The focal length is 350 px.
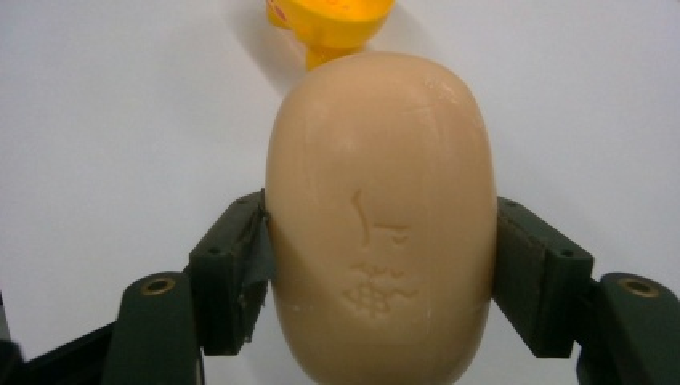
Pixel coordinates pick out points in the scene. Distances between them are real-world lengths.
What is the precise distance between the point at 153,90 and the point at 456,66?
0.217m

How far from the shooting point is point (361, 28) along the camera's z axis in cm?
22.2

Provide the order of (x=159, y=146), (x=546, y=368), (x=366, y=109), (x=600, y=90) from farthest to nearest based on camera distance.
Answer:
(x=600, y=90)
(x=159, y=146)
(x=546, y=368)
(x=366, y=109)

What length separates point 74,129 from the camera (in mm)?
218

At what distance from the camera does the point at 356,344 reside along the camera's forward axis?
78 mm

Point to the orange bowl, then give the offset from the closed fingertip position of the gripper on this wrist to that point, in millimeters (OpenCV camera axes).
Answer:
[334,23], offset (-12, -109, 99)

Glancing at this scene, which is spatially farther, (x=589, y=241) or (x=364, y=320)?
(x=589, y=241)

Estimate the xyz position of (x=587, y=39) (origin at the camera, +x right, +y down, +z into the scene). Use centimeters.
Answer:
(20.2, -12.4, 28.1)

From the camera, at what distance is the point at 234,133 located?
22.0cm

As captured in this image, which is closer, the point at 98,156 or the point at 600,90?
the point at 98,156

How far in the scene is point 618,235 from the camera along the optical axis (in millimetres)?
209

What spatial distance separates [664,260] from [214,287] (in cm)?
25.6

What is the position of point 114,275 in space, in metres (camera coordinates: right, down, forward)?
(-0.117, 0.043, 0.180)

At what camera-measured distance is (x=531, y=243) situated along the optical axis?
75 millimetres

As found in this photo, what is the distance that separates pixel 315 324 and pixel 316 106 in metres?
0.050

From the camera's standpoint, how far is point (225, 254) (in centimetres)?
6.7

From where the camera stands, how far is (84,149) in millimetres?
211

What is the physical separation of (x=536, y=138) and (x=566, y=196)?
0.143 ft
